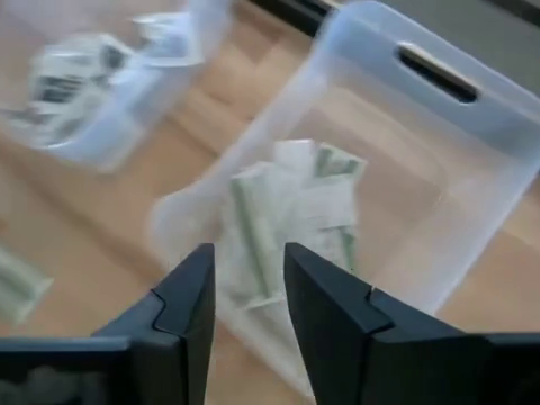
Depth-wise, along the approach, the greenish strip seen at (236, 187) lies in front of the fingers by 14.8 cm.
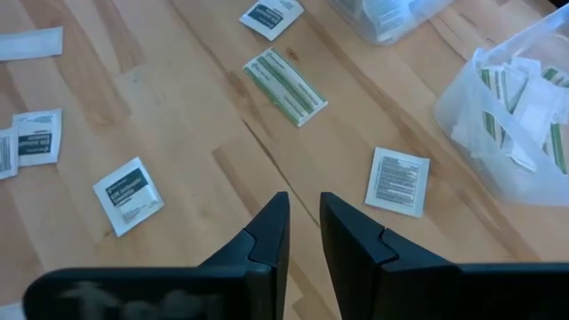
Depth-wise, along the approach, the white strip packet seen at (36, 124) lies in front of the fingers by 18.4 cm.
